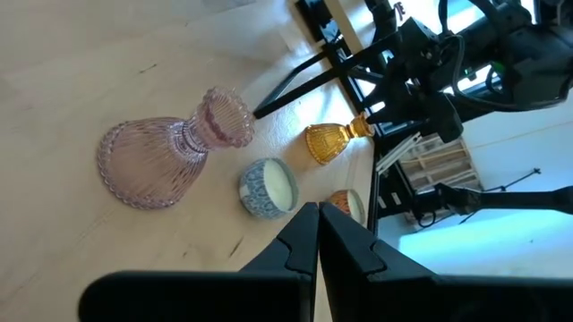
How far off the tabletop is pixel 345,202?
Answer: Its height is 0.033 m.
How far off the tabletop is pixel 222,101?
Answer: It's 0.088 m up.
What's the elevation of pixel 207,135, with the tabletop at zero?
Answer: Its height is 0.078 m.
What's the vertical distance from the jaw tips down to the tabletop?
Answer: The drop is 0.142 m.
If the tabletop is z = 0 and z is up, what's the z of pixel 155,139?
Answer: It's 0.034 m up.
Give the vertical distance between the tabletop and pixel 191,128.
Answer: Its height is 0.067 m.
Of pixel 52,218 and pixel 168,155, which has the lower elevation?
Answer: It's pixel 52,218.
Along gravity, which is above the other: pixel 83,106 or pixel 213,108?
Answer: Pixel 213,108 is higher.
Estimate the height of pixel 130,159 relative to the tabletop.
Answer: Its height is 0.016 m.
